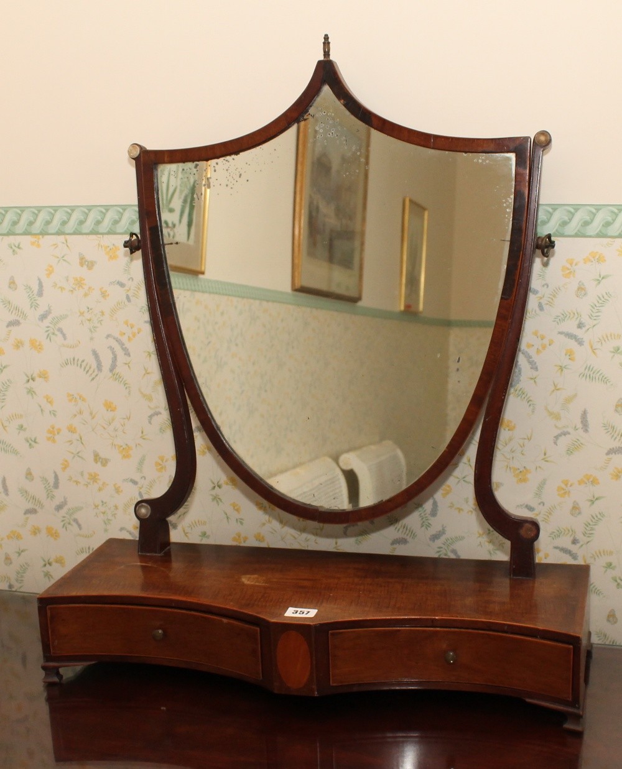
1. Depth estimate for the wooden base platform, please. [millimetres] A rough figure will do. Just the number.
1096
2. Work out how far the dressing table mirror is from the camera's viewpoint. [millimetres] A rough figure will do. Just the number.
1200
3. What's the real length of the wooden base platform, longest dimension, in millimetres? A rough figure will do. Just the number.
494
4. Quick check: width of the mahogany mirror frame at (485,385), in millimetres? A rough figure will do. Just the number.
353
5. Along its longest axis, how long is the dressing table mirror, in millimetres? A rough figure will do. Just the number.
613
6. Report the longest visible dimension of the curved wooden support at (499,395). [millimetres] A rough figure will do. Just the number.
413
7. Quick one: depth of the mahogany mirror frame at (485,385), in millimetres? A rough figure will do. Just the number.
1162
